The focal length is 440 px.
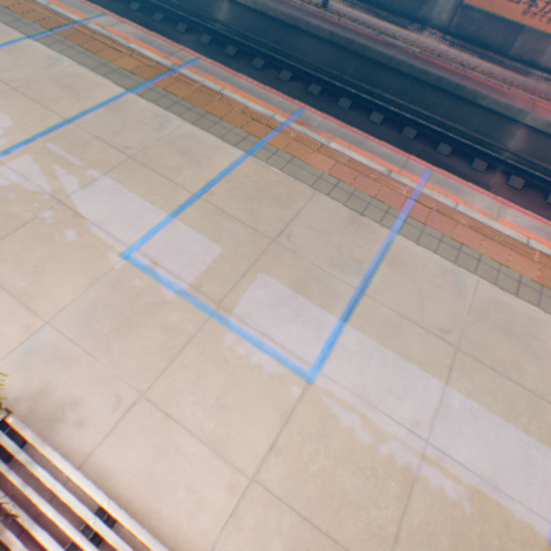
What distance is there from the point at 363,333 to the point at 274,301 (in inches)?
51.1

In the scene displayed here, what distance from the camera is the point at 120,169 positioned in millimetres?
7224

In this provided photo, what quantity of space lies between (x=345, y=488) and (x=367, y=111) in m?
10.3

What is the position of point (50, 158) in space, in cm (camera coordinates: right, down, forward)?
(-379, -199, 706)

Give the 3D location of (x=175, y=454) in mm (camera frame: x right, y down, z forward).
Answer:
(-1063, 1827, 4894)

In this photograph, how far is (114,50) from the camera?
31.4 ft

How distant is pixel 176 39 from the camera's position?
12945 mm

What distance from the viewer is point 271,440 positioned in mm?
5175

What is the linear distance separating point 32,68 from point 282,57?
7841 mm

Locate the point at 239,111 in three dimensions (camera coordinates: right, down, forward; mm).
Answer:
(-768, -3520, 8964)

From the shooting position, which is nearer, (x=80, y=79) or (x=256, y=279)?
(x=256, y=279)

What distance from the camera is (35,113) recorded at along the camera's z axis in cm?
766

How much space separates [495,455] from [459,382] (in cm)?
88

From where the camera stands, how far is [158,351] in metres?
5.51

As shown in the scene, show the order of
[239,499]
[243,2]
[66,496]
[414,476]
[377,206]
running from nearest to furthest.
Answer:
[66,496]
[239,499]
[414,476]
[377,206]
[243,2]

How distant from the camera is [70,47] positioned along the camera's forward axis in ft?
30.5

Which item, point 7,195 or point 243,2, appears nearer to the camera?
point 7,195

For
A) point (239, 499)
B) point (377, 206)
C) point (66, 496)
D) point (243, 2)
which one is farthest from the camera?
point (243, 2)

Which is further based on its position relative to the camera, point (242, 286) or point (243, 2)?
point (243, 2)

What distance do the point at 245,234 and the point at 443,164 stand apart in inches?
277

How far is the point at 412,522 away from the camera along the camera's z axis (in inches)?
197

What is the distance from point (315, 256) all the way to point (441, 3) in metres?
11.3

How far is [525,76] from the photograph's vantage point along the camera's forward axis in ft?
42.7
